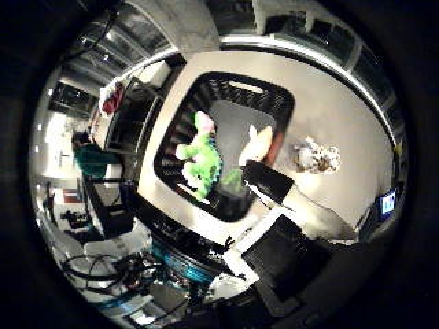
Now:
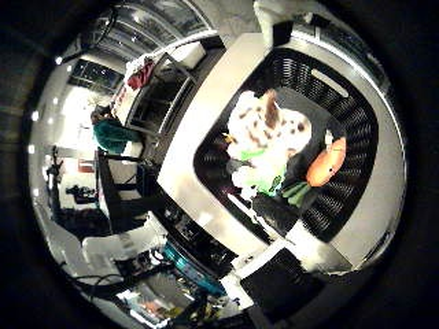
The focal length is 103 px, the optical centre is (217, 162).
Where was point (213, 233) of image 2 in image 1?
[185, 224]
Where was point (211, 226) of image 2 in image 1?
[183, 218]
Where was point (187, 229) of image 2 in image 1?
[166, 225]
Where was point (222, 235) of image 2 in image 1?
[193, 224]
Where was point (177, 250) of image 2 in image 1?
[161, 245]
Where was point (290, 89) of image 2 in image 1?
[221, 100]
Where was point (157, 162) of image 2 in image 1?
[136, 179]
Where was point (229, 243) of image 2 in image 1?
[201, 231]
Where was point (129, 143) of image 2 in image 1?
[109, 166]
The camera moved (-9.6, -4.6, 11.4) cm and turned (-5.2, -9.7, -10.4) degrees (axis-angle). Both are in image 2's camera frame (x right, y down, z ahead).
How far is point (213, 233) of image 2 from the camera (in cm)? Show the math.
Same point in image 1: (185, 224)
Lens distortion: too large to triangulate
Depth ~ 31.3 cm
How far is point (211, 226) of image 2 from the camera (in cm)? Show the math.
Same point in image 1: (183, 218)
Lens distortion: too large to triangulate
Depth ~ 31.8 cm
